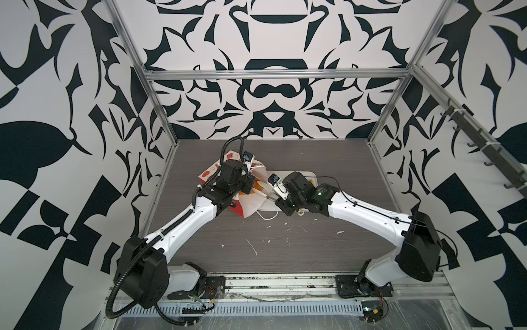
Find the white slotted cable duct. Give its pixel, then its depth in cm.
(268, 307), 71.5 cm
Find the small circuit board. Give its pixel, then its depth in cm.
(372, 311), 70.8 cm
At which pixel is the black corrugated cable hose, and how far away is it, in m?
(109, 302), 0.355 m
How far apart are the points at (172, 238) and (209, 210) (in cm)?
11.8
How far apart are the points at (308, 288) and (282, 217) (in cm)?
28.7
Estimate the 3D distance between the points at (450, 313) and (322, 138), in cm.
90.2
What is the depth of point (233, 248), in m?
0.846
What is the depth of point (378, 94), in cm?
104.9
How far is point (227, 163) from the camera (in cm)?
62.7
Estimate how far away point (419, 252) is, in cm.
40.9
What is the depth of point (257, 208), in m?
0.910
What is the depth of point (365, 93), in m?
1.047
